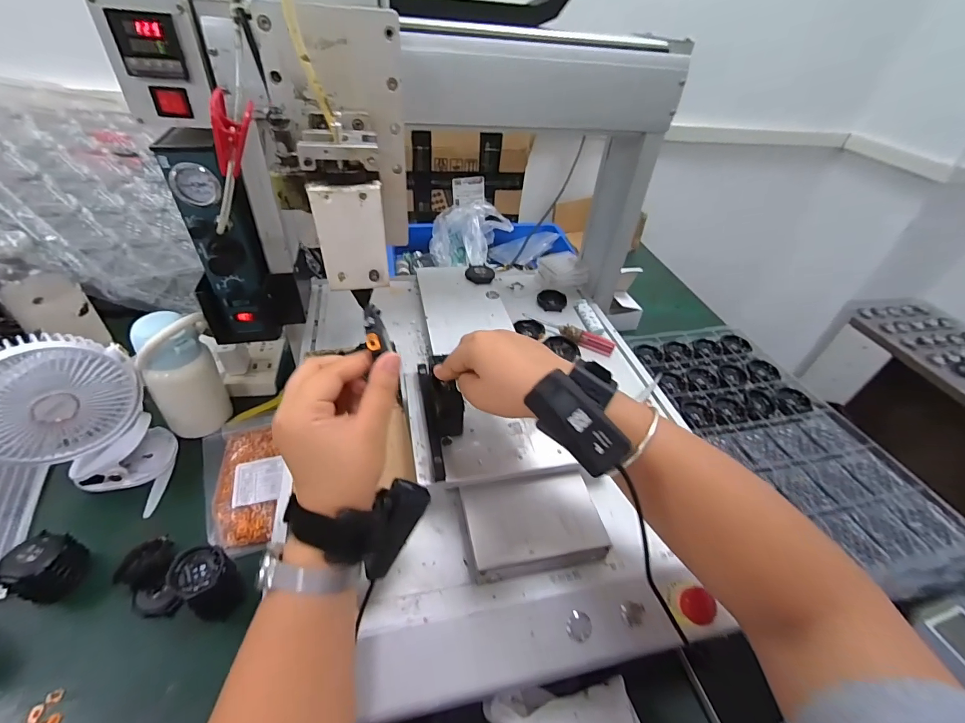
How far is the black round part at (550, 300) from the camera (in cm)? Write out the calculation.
Endpoints: (536, 300), (567, 300)
True size ≈ 5.0 cm
Apparent size = 567 - 536 = 31 px
Focal length ≈ 420 px
Depth = focal length · true size / apparent size = 420 · 5.0 / 31 = 67.7 cm
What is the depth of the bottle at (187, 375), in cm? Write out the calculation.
Endpoints: (159, 311), (202, 437)
True size ≈ 18.3 cm
Apparent size = √((202 - 159)² + (437 - 311)²) = 133 px
Depth = focal length · true size / apparent size = 420 · 18.3 / 133 = 57.8 cm
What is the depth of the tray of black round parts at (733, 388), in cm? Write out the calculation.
Endpoints: (634, 338), (814, 408)
True size ≈ 32.4 cm
Apparent size = √((814 - 634)² + (408 - 338)²) = 193 px
Depth = focal length · true size / apparent size = 420 · 32.4 / 193 = 70.5 cm
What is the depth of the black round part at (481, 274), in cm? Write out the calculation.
Endpoints: (464, 274), (495, 274)
True size ≈ 5.0 cm
Apparent size = 495 - 464 = 31 px
Depth = focal length · true size / apparent size = 420 · 5.0 / 31 = 67.7 cm
